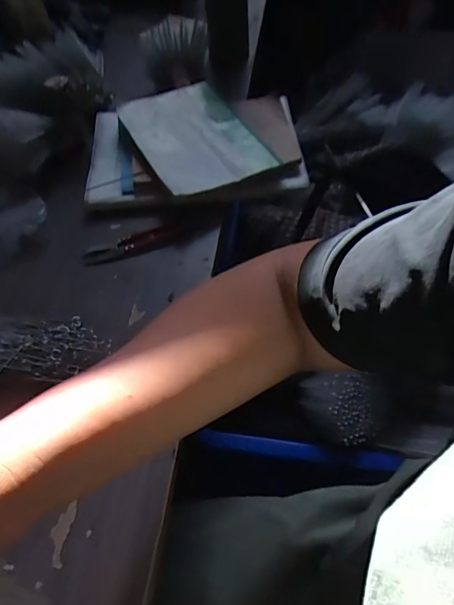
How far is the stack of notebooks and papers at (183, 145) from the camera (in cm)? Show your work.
Edges: (87, 171), (302, 156)
Physical span: about 26.0 cm
Apparent span = sqrt((302 - 87)^2 + (171 - 156)^2) = 216 px
Focal length: about 470 px
Depth = focal length * physical span / apparent span = 470 * 26.0 / 216 = 56.6 cm
